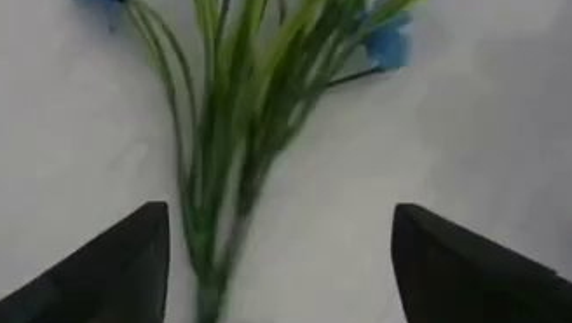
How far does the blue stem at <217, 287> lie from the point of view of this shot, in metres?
0.199 m.
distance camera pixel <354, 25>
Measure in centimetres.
22.4 cm.
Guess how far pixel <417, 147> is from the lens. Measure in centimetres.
23.5 cm.
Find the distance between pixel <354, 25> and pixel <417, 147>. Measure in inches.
2.2 in.
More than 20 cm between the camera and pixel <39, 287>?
No.
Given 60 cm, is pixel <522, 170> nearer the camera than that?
Yes.
